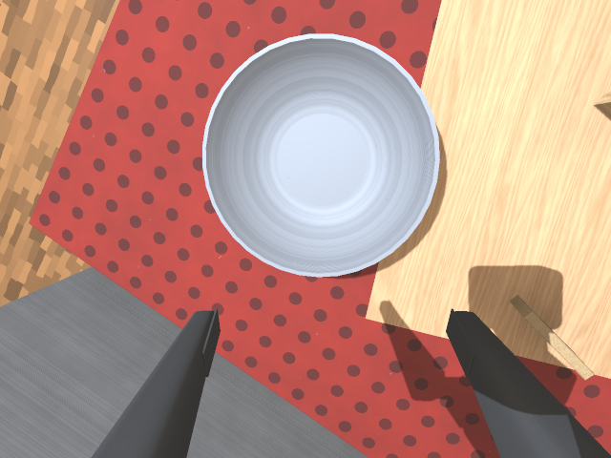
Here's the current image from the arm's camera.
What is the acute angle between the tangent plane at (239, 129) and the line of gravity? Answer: 45°
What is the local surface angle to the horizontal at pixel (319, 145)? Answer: 0°
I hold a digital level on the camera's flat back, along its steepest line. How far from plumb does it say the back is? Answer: 74°
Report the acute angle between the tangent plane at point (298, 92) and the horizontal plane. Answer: 34°
